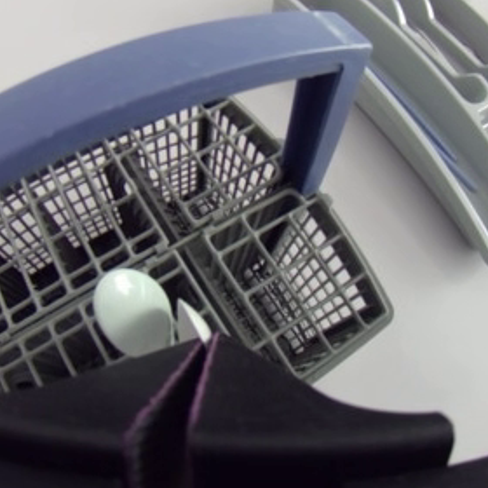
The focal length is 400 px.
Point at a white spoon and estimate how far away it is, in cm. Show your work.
Location: (133, 311)
Opposite edges: (101, 328), (167, 295)
Size in pixels = √((167 - 101)² + (328 - 295)²) = 74 px
Real size ≈ 2.2 cm
Distance from the camera = focal length · real size / size in pixels = 400 · 2.2 / 74 = 11.9 cm
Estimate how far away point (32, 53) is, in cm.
35.2
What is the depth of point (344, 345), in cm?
14.8
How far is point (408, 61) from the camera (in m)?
0.338
